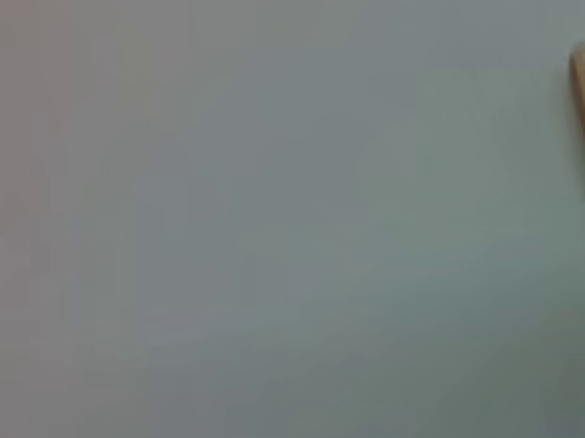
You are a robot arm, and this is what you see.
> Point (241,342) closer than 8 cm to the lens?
no
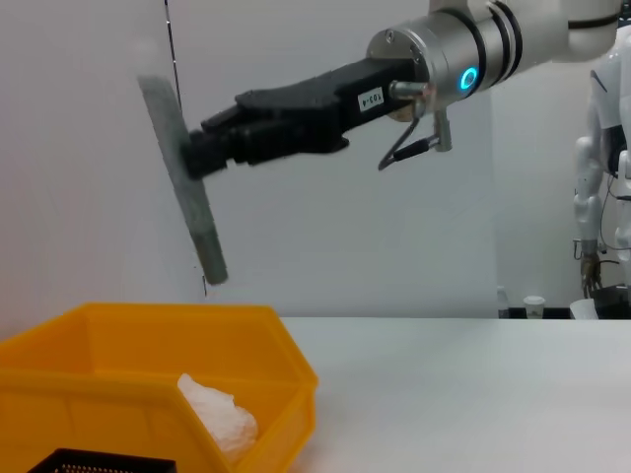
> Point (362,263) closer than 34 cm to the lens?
no
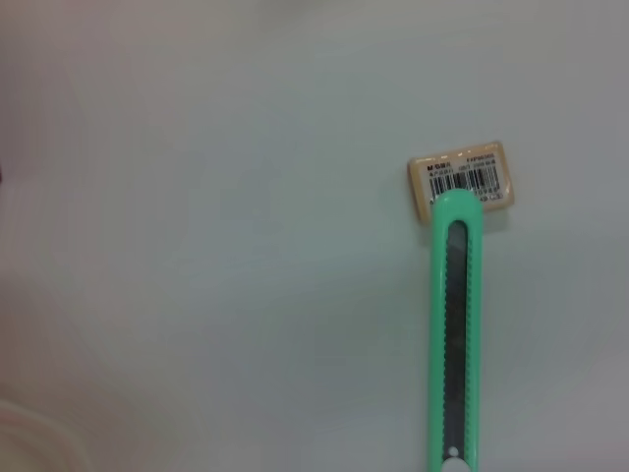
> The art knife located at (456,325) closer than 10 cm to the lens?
no
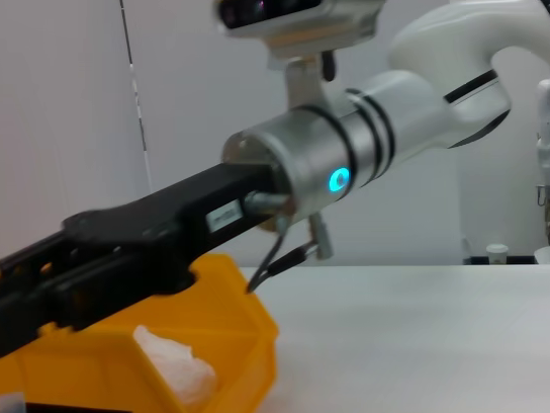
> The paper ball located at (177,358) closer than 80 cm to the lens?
yes
